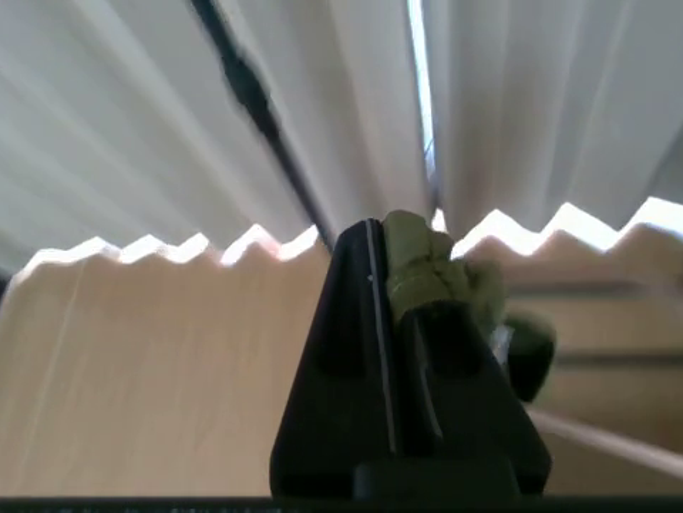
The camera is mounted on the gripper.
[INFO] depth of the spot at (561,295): 41 in
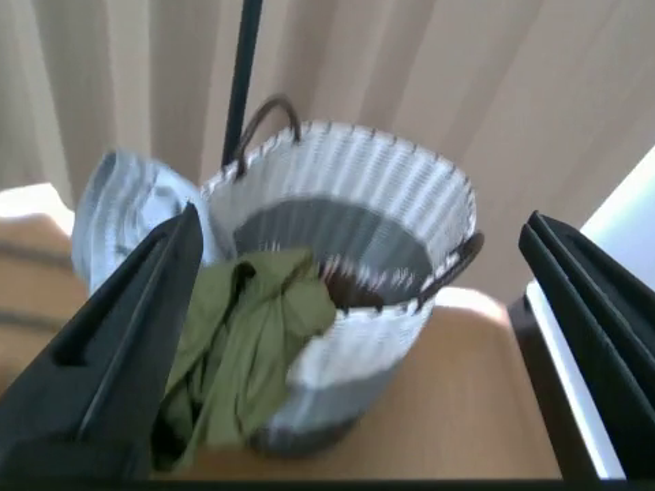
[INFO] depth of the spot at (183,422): 17 in
